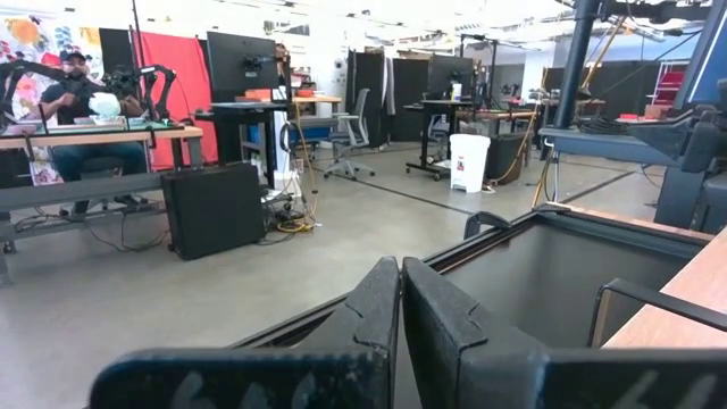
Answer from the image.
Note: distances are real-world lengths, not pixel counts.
Between the spot at pixel (x=282, y=310) and the spot at pixel (x=42, y=32), the distance is 3.39 m.
Between the spot at pixel (x=484, y=327) and the spot at pixel (x=277, y=298), the object deeper in the scene is the spot at pixel (x=277, y=298).
The distance from the camera to the spot at pixel (x=454, y=88) is 4.41 m.
The depth of the spot at pixel (x=42, y=32) is 3.17 m.
From the lens, the spot at pixel (x=518, y=23) is about 4.94 m away.
